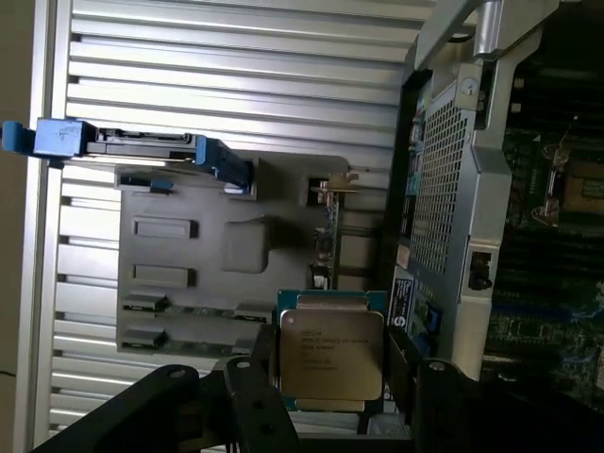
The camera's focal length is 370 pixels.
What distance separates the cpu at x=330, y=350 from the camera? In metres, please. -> The cpu at x=330, y=350 sits about 0.141 metres away.
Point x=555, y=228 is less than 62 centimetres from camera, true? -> yes
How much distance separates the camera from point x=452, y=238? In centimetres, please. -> The camera is 20.8 centimetres from point x=452, y=238.
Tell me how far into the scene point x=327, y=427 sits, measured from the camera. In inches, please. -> Approximately 14.5 inches.
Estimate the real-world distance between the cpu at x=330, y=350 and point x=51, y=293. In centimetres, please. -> I get 35.1 centimetres.
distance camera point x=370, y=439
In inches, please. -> Roughly 3.2 inches from the viewpoint.
